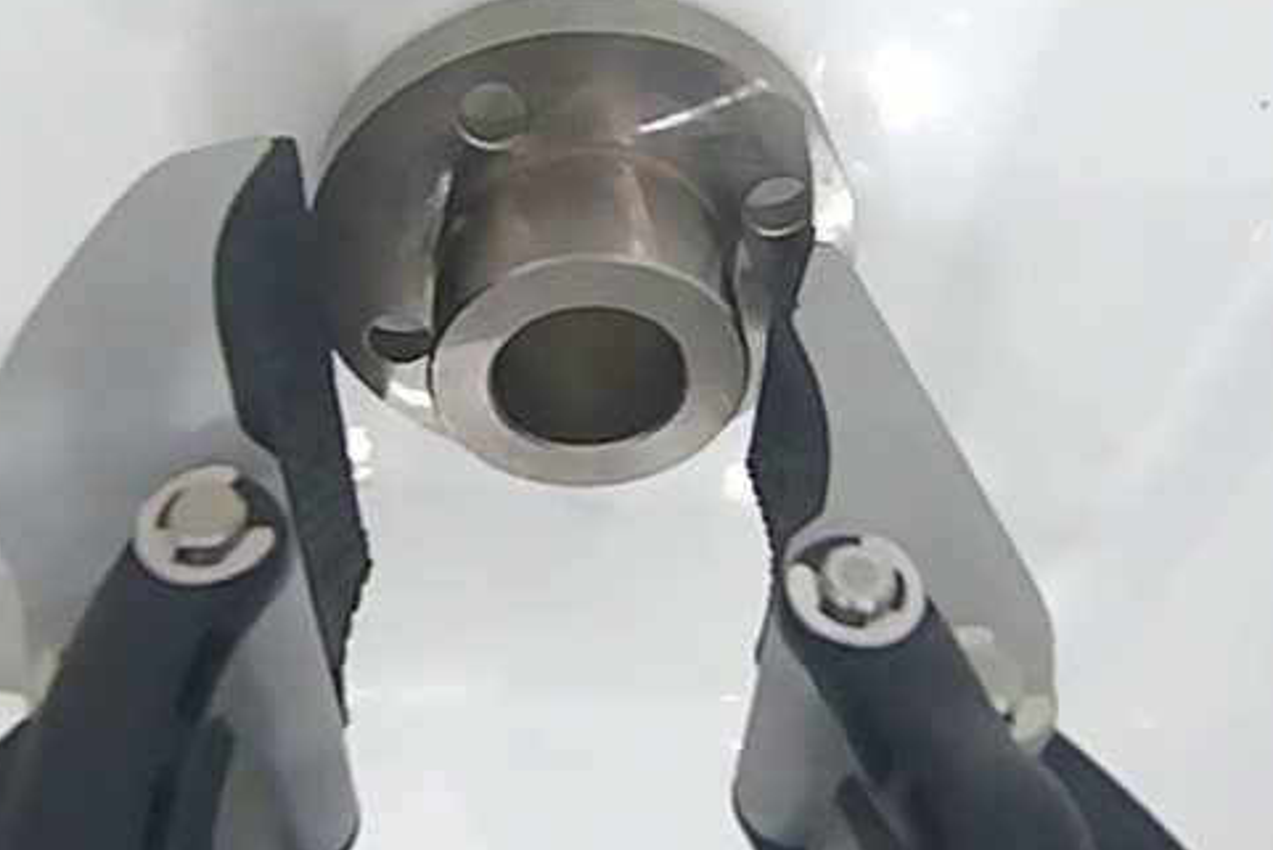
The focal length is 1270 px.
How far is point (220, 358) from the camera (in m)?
0.095
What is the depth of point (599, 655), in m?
0.183
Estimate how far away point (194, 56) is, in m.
0.119
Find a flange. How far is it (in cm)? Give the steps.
Pixel: (562, 189)
Opposite edges: (438, 429), (695, 12)
Size in the image = sqrt((695 - 438)^2 + (429 - 12)^2) = 490 px
Actual size: about 4.7 cm
Depth = focal length * actual size / size in the image = 1270 * 4.7 / 490 = 12.2 cm
